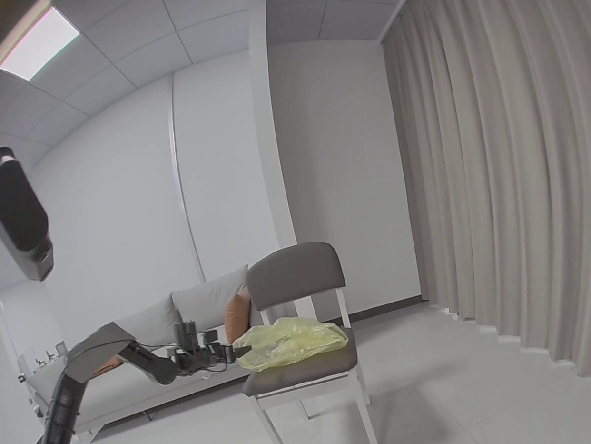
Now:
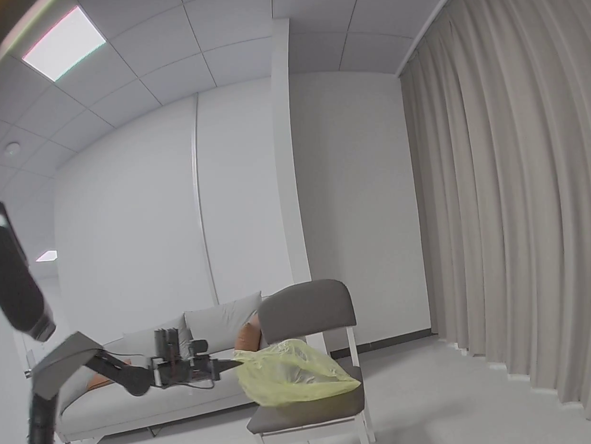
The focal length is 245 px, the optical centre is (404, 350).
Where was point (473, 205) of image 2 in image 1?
[460, 168]
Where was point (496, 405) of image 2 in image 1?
[488, 364]
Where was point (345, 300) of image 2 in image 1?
[333, 262]
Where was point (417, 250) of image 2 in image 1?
[405, 216]
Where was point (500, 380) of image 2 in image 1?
[491, 342]
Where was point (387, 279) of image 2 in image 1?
[375, 246]
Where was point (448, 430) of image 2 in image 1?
[442, 390]
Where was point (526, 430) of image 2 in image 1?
[519, 387]
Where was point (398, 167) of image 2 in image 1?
[382, 133]
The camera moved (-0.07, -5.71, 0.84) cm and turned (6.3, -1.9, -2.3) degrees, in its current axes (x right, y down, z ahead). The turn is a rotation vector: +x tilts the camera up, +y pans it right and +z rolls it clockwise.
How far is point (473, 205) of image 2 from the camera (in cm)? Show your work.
Match in image 1: (460, 168)
Lens distortion: too large to triangulate
Depth ~ 152.6 cm
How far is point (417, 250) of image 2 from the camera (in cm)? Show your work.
Match in image 1: (405, 216)
Lens distortion: too large to triangulate
Depth ~ 235.4 cm
